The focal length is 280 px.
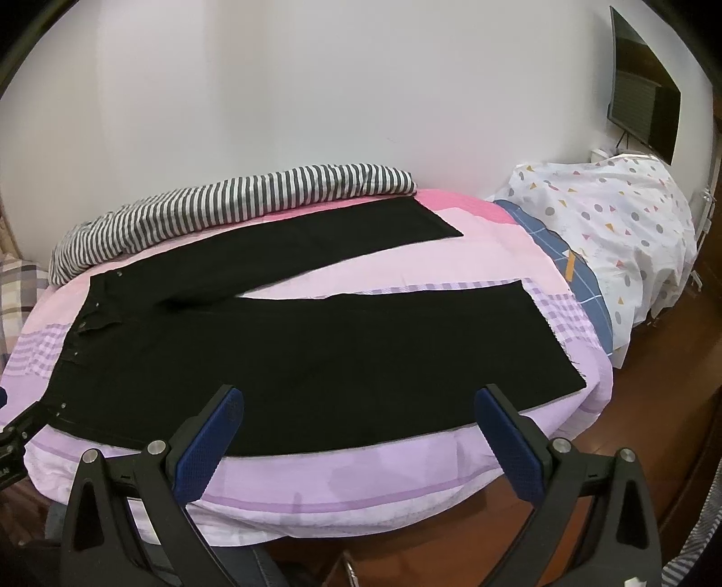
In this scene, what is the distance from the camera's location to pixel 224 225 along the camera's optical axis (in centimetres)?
56.1

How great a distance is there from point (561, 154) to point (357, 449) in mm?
1128

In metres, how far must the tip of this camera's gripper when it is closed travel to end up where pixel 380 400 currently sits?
0.138

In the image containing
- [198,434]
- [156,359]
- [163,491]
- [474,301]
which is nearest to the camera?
[163,491]

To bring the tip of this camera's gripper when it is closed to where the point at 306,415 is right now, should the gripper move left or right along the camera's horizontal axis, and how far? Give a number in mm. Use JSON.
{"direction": "left", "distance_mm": 50}

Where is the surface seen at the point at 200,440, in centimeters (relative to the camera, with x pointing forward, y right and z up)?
(6.9, -4.9, -4.1)

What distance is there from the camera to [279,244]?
47.5 centimetres

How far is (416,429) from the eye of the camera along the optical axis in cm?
23.1

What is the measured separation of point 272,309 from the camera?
1.128ft

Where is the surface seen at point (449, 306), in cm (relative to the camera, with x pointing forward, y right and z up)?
(34.9, 11.7, 0.0)

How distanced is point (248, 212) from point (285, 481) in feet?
1.778

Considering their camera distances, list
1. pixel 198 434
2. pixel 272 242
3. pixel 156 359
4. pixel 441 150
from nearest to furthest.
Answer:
pixel 198 434 → pixel 156 359 → pixel 272 242 → pixel 441 150

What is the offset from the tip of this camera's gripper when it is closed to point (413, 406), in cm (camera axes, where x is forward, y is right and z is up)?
(11.9, 5.1, -5.8)

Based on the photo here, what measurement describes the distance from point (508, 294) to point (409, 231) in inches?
8.72

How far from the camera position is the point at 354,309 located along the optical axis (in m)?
0.345

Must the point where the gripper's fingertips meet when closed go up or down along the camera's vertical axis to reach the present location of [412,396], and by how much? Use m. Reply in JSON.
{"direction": "down", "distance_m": 0.050}

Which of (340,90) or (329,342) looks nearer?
(329,342)

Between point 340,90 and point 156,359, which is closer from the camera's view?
point 156,359

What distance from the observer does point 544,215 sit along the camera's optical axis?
2.013 ft

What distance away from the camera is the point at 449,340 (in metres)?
0.308

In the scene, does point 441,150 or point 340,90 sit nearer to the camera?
point 340,90

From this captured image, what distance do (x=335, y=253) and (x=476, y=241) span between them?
0.858ft

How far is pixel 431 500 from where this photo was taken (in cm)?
20.1

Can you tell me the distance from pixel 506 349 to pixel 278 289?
1.019 ft

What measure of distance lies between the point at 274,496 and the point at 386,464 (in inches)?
3.91

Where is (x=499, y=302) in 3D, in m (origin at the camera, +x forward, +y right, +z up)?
(0.352, 0.196, 0.006)

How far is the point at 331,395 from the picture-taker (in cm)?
25.9
